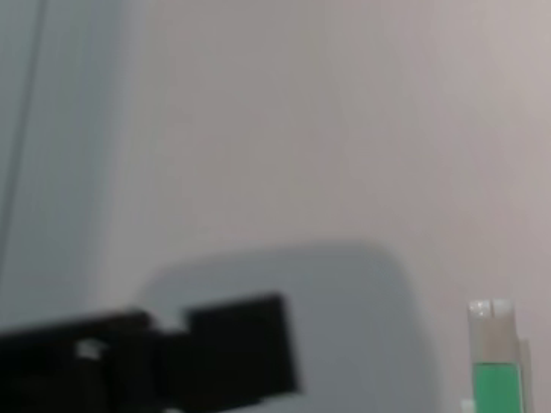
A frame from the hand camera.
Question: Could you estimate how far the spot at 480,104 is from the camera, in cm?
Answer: 51.8

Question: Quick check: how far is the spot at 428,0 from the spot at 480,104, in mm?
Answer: 75

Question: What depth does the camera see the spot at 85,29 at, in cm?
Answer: 62.3

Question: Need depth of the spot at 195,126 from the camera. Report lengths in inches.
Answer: 22.6

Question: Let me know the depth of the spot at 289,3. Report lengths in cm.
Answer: 57.9

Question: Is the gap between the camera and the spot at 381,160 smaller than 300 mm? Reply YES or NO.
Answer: NO.

